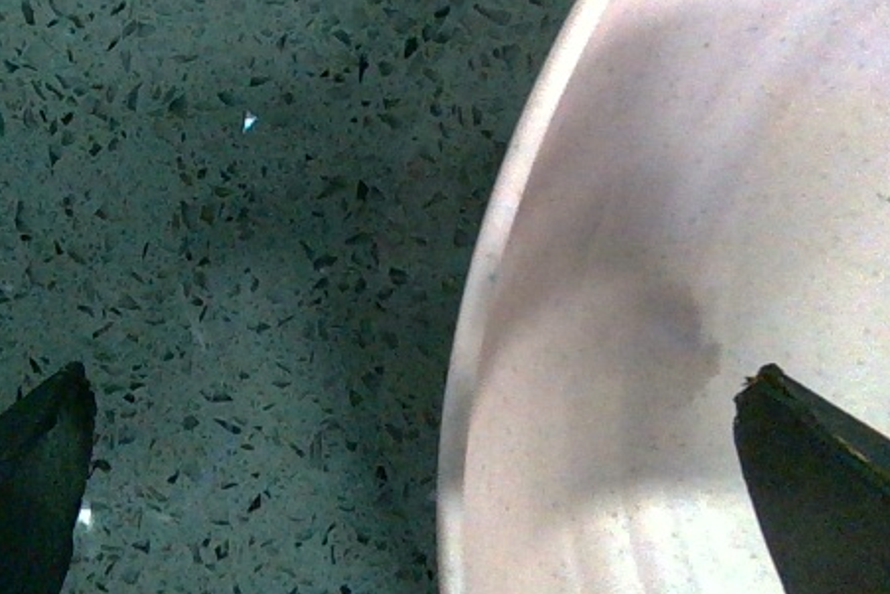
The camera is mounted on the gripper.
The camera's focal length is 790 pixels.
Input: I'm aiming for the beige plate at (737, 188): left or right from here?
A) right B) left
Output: A) right
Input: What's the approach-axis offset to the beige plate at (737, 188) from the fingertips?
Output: 1.5 cm
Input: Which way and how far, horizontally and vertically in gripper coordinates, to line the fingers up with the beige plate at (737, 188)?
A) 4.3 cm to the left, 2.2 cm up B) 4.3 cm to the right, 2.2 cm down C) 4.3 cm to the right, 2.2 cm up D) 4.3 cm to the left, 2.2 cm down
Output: C) 4.3 cm to the right, 2.2 cm up
